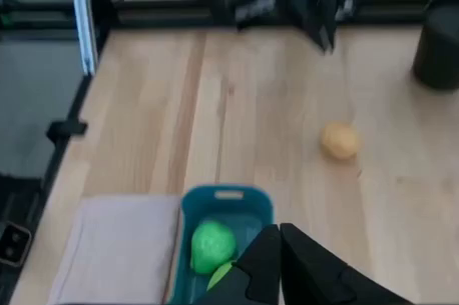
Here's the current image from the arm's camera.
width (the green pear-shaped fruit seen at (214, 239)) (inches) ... 1.8
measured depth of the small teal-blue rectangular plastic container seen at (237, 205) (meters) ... 0.383
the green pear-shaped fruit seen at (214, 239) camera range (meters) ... 0.342
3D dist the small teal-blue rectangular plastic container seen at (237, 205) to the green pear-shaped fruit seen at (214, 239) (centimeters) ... 5.7
